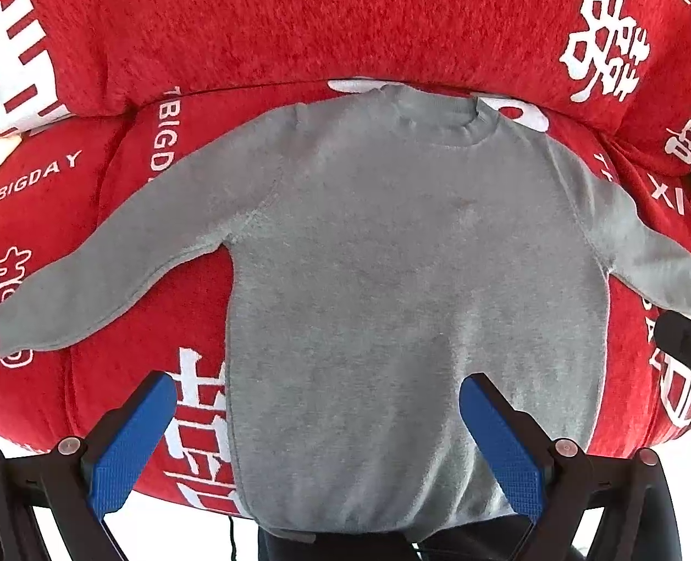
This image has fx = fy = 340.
Input: What's the straight distance from the red sofa cover at 313,0 over to the surface at 164,477, in centimeters? Answer in a sentence.
Output: Taking depth into account, the red sofa cover at 313,0 and the surface at 164,477 are 51.5 centimetres apart.
Input: How far is the surface at 449,504 located from the small grey sweater at 396,286, in centimeters? Answer in a sentence.
Output: The direct distance between the surface at 449,504 and the small grey sweater at 396,286 works out to 22.2 centimetres.
Input: Please tell me the depth of the red sofa cover at 313,0 as seen from the camera. In centimeters, please. Answer in a sentence.
Output: The range from the camera to the red sofa cover at 313,0 is 24.6 centimetres.
Input: Find the distance between the surface at 364,196 and the camera. In centimeters, please. Answer in a sentence.
Output: The image puts the surface at 364,196 at a depth of 32.3 centimetres.
Input: How far into the scene is the small grey sweater at 396,286, counting from the camera, in centimeters? Answer in a sentence.
Output: The estimated depth of the small grey sweater at 396,286 from the camera is 30.1 centimetres.
Input: Need depth of the surface at 161,35 from the camera. In centimeters, please. Answer in a sentence.
Output: The scene depth at the surface at 161,35 is 25.8 centimetres.
Input: Work out how far the surface at 466,542 is from the surface at 491,295. In centimeters, please. Answer in a sentence.
Output: The vector from the surface at 466,542 to the surface at 491,295 has a length of 27.9 centimetres.
